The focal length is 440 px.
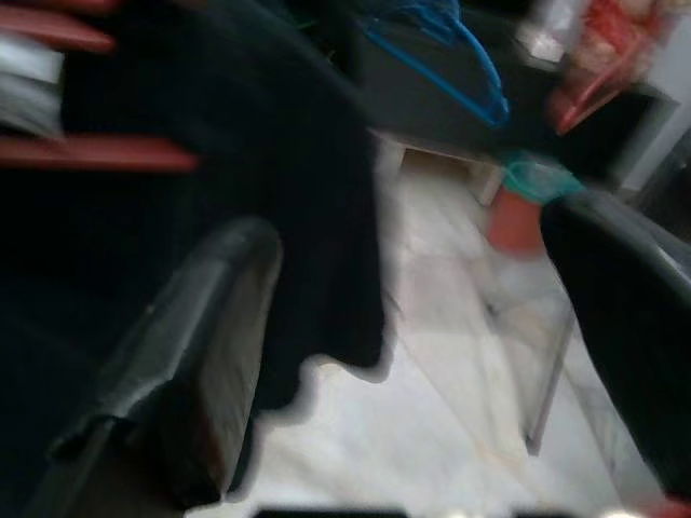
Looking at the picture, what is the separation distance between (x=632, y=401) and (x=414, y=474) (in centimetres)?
89.0

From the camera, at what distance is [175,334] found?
6.2cm

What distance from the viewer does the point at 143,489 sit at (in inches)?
2.43

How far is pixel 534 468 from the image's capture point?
3.017 ft

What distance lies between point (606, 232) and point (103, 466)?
87 mm

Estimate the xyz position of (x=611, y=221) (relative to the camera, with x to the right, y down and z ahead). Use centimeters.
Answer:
(4.9, -0.6, 8.0)

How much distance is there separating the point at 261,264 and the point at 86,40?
13.7cm

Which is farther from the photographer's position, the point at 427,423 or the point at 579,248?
the point at 427,423

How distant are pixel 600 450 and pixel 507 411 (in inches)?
8.57

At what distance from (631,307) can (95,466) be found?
8.2cm

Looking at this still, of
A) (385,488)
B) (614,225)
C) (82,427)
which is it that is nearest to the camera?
(82,427)

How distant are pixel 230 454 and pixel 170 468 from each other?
1.0cm

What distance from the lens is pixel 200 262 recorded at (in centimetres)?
7.4

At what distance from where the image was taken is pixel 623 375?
0.073 metres

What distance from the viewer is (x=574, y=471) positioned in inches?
36.80

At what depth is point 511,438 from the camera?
964 millimetres

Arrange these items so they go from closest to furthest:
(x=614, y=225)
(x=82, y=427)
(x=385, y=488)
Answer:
(x=82, y=427)
(x=614, y=225)
(x=385, y=488)

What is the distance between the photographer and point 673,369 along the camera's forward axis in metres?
0.065

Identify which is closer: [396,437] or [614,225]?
[614,225]

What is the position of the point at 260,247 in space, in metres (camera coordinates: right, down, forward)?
(-0.017, -0.002, 0.087)

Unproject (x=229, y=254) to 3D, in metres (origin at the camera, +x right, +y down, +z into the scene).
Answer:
(-0.021, 0.000, 0.077)

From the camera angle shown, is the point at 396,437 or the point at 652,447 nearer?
the point at 652,447

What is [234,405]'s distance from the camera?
7.1cm
